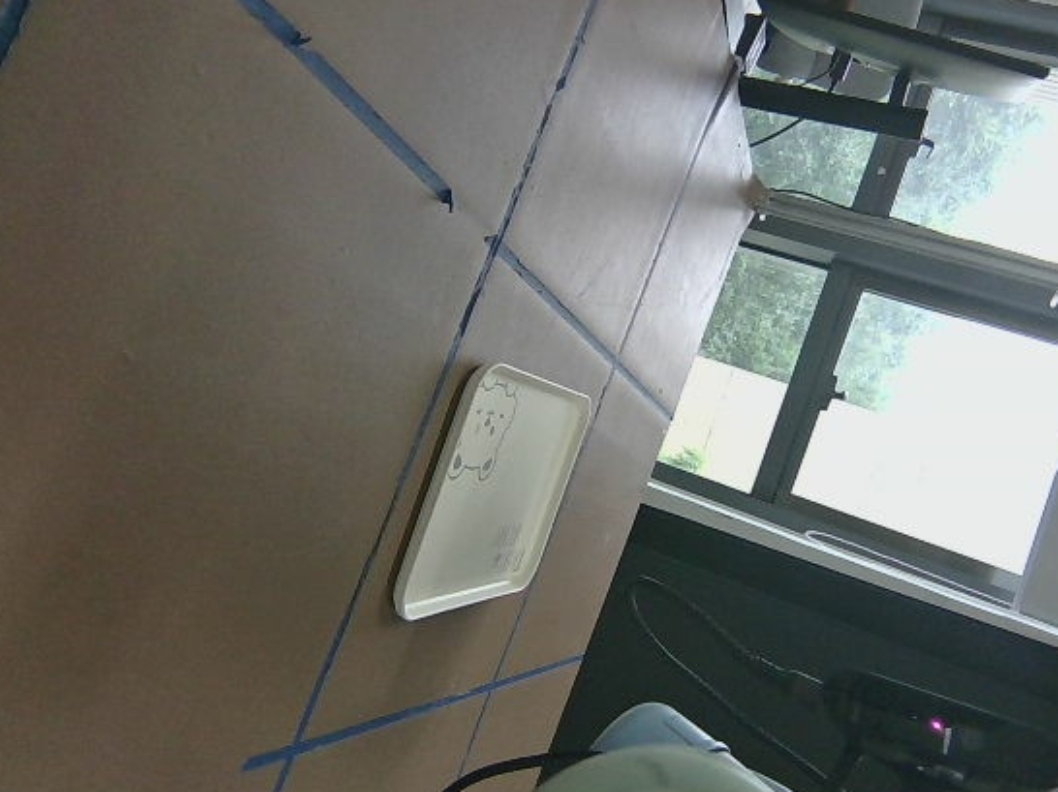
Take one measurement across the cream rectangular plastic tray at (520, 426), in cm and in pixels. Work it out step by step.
Real size ≈ 22.4 cm
Edge pixels: (455, 607), (535, 376)
Apparent size = √((535 - 455)² + (607 - 376)²) = 244 px
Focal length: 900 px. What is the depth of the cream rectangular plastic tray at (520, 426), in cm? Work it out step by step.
Depth = focal length · real size / apparent size = 900 · 22.4 / 244 = 82.6 cm
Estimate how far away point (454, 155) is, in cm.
58.8
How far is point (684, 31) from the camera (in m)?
0.915
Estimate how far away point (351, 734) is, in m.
0.722
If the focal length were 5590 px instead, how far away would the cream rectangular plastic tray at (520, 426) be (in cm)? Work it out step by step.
Depth = focal length · real size / apparent size = 5590 · 22.4 / 244 = 513.2 cm
